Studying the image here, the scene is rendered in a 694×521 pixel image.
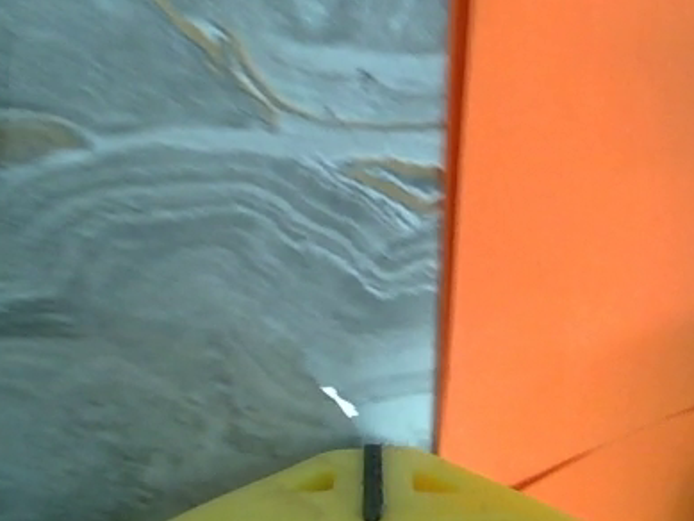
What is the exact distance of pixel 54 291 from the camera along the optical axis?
0.229 ft

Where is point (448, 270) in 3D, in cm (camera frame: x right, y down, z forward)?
(1.5, 0.1, 10.0)

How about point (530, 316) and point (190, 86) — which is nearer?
point (190, 86)

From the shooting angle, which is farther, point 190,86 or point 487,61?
point 487,61

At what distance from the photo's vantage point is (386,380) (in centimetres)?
9.7

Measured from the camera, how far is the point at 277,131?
0.265 feet

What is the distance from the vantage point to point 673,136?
0.13 m

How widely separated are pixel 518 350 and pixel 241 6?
0.07m

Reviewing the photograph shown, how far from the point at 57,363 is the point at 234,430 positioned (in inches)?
0.90

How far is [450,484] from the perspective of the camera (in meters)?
0.08

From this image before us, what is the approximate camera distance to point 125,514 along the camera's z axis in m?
0.08

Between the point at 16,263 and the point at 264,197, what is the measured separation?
2.7 cm

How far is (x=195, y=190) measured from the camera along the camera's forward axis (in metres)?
0.08

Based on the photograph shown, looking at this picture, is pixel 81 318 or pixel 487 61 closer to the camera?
pixel 81 318

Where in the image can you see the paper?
[619, 154]

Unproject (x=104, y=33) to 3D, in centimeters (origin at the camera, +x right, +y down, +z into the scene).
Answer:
(-2.4, -2.2, 6.8)

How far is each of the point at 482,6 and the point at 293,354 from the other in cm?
5.4

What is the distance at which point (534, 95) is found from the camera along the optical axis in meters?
0.10
